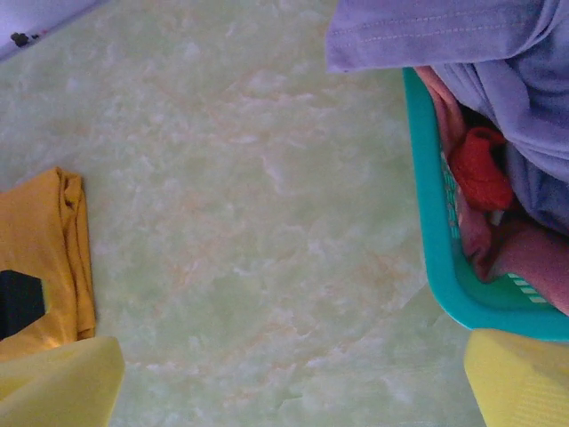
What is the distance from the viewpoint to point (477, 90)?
164 millimetres

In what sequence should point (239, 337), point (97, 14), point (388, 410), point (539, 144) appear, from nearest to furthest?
point (539, 144) → point (388, 410) → point (239, 337) → point (97, 14)

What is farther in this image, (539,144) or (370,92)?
(370,92)

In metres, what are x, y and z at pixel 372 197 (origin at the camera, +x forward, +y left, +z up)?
(0.298, -0.073, 0.015)

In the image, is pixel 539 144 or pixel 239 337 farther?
pixel 239 337

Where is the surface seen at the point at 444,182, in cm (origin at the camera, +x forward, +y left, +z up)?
(18.7, -8.6, 1.7)

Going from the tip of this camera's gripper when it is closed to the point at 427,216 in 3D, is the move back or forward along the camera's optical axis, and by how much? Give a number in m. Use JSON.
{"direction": "forward", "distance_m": 0.088}

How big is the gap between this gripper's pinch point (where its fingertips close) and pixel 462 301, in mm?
118

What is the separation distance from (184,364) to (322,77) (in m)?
0.31

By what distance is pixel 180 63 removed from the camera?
15.08 inches

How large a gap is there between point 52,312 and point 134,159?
0.631 feet

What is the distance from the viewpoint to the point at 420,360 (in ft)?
0.90

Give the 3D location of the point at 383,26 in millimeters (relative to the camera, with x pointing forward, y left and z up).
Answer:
(162, -45, 88)

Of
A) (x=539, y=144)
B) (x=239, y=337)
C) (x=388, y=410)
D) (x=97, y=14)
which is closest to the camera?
(x=539, y=144)

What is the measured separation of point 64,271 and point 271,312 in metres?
0.25

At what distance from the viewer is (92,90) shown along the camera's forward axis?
0.43m

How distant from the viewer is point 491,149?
176 millimetres

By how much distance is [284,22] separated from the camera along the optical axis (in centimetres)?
34.2

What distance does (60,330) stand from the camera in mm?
376

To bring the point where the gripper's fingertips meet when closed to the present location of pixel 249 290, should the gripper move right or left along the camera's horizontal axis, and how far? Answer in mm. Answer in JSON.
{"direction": "left", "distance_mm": 38}

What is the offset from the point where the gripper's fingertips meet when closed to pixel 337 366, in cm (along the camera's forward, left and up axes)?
(20.3, -4.1, -9.4)

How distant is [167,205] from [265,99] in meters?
0.15

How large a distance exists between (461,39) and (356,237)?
0.582 ft

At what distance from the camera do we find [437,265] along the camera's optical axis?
0.582 feet

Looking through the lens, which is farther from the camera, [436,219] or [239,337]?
[239,337]

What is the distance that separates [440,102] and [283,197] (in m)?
0.17

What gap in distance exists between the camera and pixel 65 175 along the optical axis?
0.41 m
